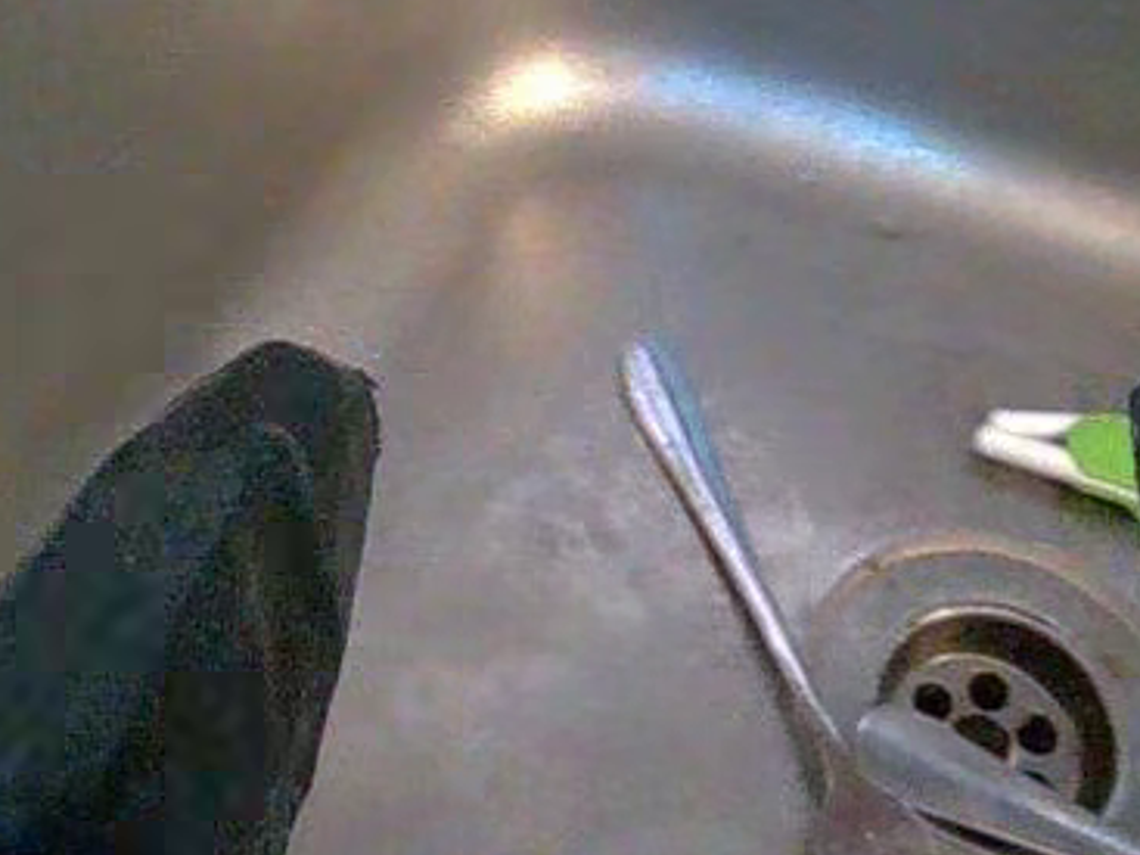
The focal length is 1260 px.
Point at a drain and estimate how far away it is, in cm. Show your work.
Pixel: (995, 679)
Opposite edges: (908, 635), (1116, 748)
Size in pixels = √((1116 − 908)² + (748 − 635)²) = 237 px
Real size ≈ 4.8 cm
Distance from the camera = focal length × real size / size in pixels = 1260 × 4.8 / 237 = 25.5 cm
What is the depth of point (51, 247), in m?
0.213
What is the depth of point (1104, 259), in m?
0.322
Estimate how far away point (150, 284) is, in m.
0.242
